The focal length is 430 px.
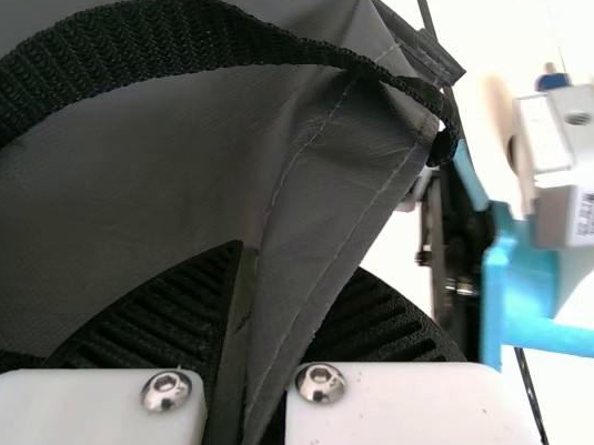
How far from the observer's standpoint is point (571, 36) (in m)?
0.647

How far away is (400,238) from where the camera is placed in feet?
1.428

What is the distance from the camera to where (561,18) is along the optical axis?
0.654 meters

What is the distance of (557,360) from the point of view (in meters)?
0.547

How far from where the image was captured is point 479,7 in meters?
0.566

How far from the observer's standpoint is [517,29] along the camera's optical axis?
60.8cm

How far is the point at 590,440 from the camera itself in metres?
0.559

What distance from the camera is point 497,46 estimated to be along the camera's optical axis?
0.575 meters

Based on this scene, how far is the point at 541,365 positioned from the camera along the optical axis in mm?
528

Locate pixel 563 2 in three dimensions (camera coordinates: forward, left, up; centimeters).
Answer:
(64.8, -40.6, 33.5)

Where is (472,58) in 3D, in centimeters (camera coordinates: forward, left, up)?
(54.2, -22.2, 20.8)
